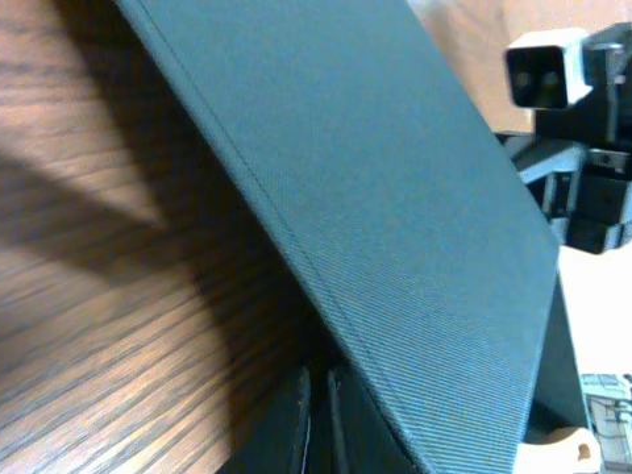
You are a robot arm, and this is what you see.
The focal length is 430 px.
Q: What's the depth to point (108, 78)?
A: 127mm
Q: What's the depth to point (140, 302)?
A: 124mm
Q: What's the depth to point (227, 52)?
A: 112mm
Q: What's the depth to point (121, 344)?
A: 118mm
